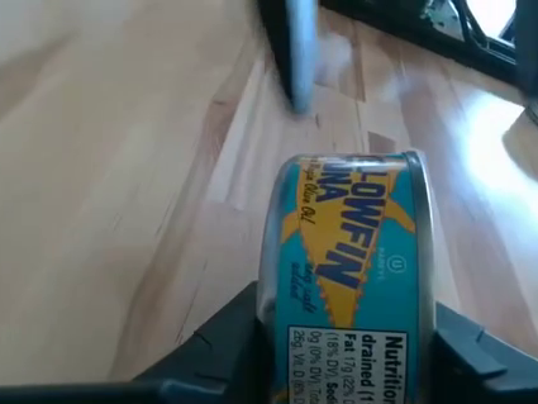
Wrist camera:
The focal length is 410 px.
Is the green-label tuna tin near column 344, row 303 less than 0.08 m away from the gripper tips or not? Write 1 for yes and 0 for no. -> 1
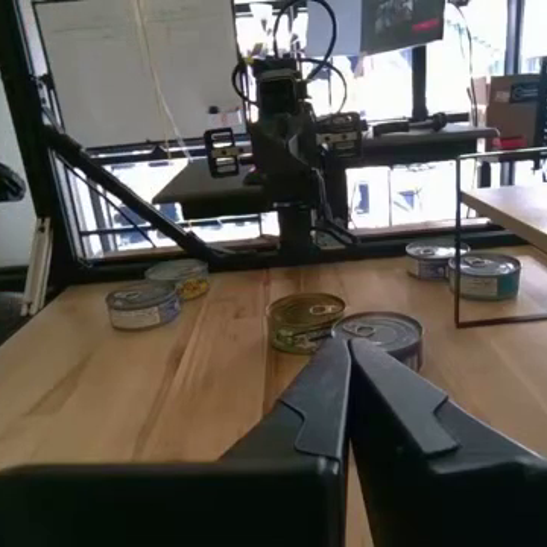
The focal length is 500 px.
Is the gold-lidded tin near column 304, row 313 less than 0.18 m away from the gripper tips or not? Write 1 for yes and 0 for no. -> 0
